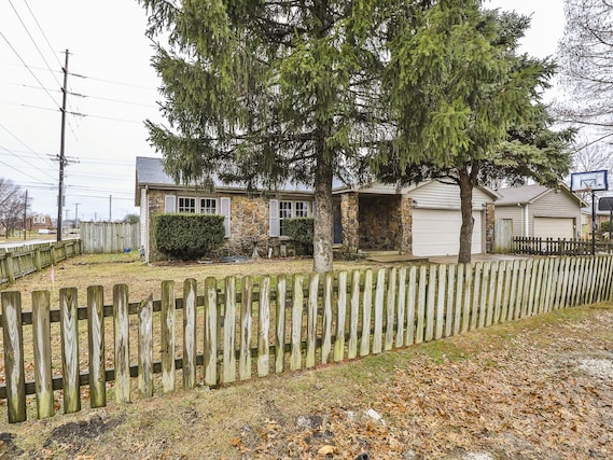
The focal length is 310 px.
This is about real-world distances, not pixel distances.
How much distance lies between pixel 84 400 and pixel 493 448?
3.17 m

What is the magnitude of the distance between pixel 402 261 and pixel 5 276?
11.3m

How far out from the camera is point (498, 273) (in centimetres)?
474

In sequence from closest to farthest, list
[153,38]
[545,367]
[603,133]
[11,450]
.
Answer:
[11,450], [545,367], [153,38], [603,133]

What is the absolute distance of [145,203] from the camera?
39.7 feet

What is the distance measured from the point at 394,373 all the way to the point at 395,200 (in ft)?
36.2

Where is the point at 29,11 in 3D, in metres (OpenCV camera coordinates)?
(-9.26, -7.30, 10.21)

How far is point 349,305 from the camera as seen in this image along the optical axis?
343cm

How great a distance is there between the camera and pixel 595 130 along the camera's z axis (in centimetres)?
944

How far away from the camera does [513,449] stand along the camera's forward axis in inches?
86.6

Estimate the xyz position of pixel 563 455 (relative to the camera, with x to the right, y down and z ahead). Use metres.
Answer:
(1.75, 1.53, 2.17)

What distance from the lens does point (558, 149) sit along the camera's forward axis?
777cm

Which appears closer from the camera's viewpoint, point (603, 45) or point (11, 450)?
point (11, 450)

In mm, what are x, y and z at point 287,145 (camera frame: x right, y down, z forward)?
(-357, -1517, 5630)

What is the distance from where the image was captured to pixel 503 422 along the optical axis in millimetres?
2484

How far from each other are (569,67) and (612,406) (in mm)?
9911

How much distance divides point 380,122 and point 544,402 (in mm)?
3919

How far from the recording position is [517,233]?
17.9m

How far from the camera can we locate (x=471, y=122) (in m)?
5.19

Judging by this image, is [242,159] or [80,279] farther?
[80,279]

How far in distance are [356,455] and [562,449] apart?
146 cm

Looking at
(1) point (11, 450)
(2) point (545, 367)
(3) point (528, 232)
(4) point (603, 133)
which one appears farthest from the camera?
(3) point (528, 232)

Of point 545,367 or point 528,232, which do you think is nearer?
point 545,367
